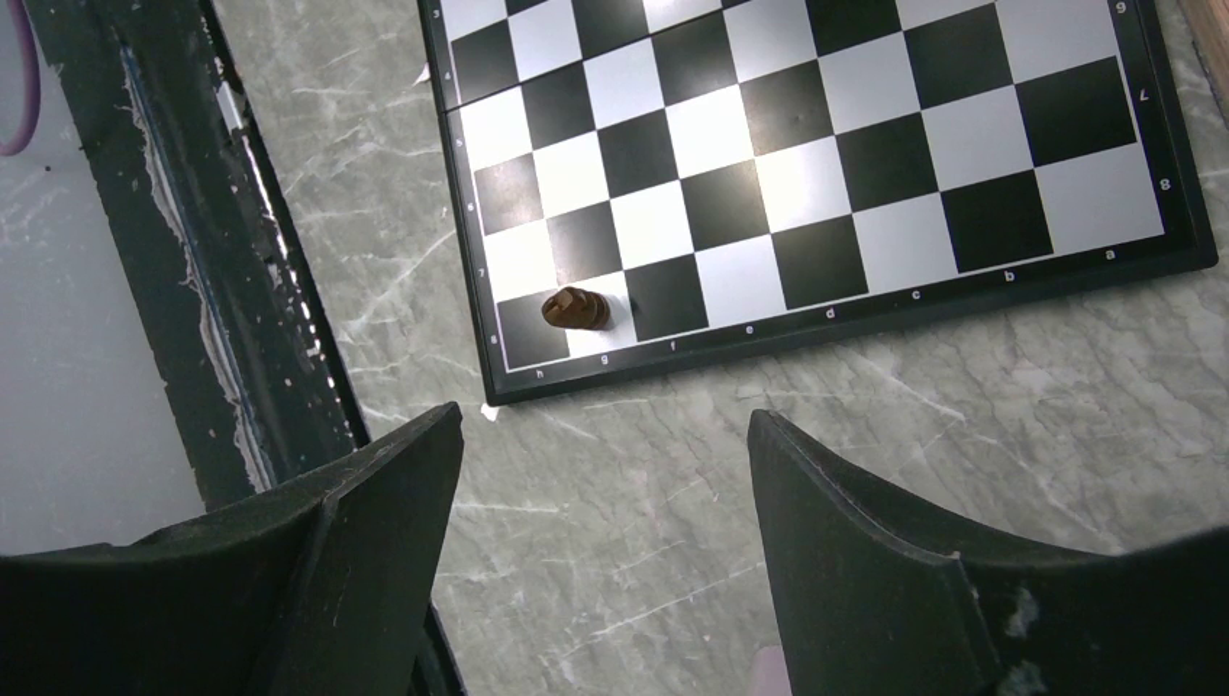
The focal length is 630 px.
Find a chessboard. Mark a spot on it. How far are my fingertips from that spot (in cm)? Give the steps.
Where the fingertips would meet: at (601, 424), depth ≈ 14.9 cm
Chessboard: at (800, 170), depth ≈ 24.8 cm
Ahead = object depth - fingertip depth = 24.8 - 14.9 = 9.9 cm
Right of the fingertips ≈ 7.5 cm
Down from the fingertips ≈ -8.8 cm
Distance = √(ahead² + right² + down²) = √(9.9² + 7.5² + (-8.8)²) = 15.2 cm
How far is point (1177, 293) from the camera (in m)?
0.223
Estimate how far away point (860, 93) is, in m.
0.241
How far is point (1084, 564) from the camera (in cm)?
4.2
